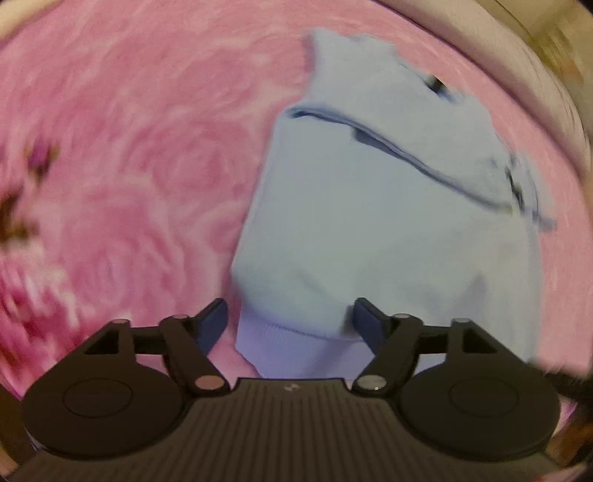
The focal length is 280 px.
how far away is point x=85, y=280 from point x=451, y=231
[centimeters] 35.3
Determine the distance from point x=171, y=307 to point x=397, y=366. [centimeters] 15.1
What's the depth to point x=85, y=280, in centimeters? 15.4
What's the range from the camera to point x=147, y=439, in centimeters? 3.8
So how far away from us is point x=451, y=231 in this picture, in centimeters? 27.7
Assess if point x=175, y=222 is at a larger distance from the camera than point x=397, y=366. yes
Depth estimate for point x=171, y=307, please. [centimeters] 16.9
